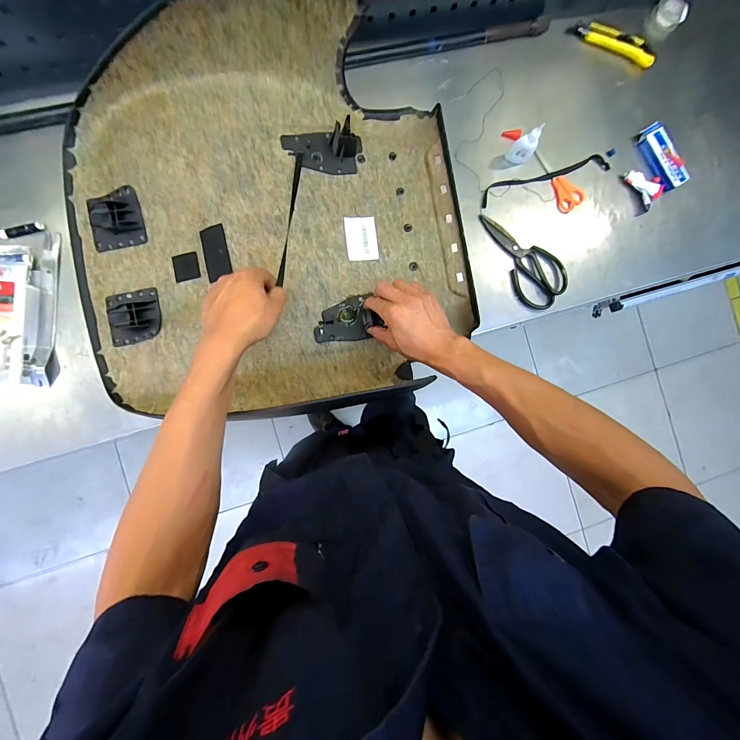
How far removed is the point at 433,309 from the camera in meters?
0.45

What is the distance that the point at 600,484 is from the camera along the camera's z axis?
0.32m

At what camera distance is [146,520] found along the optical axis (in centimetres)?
27.3

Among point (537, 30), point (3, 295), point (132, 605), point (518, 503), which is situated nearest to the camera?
point (132, 605)

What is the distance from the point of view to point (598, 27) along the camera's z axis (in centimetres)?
59.5

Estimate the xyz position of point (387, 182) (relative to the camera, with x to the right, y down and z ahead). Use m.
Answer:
(0.028, -0.303, 0.541)

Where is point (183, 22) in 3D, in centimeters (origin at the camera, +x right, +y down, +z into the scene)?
(-22.5, -42.1, 40.5)

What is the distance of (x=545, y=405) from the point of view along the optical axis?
358 mm

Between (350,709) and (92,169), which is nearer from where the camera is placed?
(350,709)

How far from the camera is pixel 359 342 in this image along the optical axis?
20.96 inches

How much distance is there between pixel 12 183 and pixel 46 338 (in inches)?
10.26

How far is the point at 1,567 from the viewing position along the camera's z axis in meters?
1.19

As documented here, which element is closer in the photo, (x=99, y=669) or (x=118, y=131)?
(x=99, y=669)

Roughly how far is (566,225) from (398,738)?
72.8 cm

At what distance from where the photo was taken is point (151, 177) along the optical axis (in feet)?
1.55

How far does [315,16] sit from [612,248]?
60.3 cm

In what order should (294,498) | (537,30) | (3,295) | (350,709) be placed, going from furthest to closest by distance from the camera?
(537,30) > (3,295) > (294,498) > (350,709)

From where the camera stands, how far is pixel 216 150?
1.567 ft

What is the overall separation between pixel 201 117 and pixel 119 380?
395 mm

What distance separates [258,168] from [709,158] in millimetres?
846

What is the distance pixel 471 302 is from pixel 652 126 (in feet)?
1.63

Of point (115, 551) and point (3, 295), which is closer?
point (115, 551)

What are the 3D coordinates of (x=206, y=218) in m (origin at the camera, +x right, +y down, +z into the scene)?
(-0.238, -0.221, 0.487)
